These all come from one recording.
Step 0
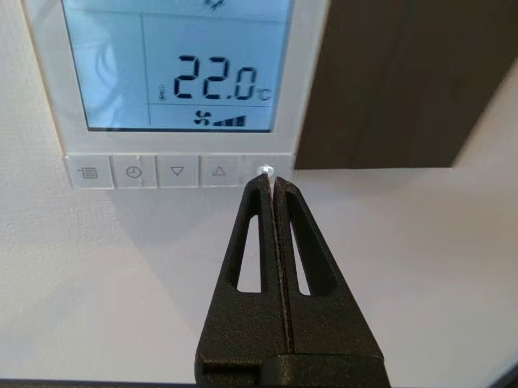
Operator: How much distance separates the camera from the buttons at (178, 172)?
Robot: 5.2 inches
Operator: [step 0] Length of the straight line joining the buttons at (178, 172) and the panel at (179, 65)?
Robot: 1.6 inches
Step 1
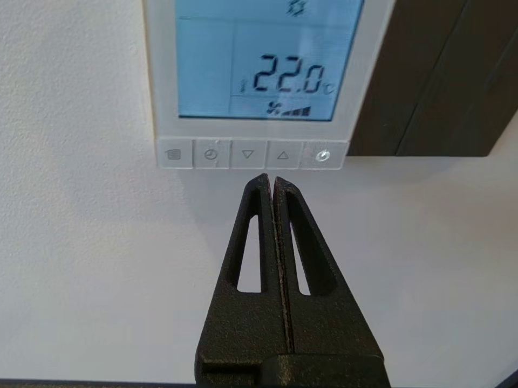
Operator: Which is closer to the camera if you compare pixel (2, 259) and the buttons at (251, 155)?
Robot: the buttons at (251, 155)
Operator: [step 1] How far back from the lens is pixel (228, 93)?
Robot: 5.4 inches
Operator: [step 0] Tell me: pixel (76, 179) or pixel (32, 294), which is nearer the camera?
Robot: pixel (76, 179)
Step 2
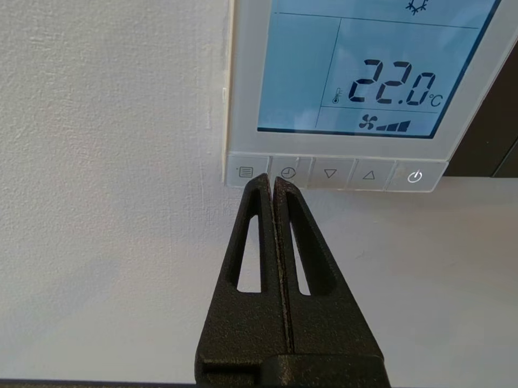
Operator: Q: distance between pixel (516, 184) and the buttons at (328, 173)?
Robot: 4.1 inches
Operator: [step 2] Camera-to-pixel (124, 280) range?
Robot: 7.1 inches
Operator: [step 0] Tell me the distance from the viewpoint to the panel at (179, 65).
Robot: 4.3 inches
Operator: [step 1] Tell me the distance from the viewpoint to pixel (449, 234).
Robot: 9.4 inches
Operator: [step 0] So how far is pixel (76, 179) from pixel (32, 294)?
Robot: 3.6 inches
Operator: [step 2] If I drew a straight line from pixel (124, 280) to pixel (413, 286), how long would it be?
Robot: 6.7 inches
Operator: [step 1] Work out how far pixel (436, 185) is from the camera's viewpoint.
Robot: 8.2 inches
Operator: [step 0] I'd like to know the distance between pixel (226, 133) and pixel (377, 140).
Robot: 2.6 inches
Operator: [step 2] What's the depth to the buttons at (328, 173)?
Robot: 5.3 inches
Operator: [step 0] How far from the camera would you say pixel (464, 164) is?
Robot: 7.2 inches
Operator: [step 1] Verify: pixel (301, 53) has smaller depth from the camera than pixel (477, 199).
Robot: yes
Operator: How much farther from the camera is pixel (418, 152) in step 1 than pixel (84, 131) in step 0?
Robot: 2.5 inches
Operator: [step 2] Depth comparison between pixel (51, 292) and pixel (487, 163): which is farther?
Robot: pixel (51, 292)
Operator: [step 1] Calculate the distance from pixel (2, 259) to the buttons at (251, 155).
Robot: 5.9 inches
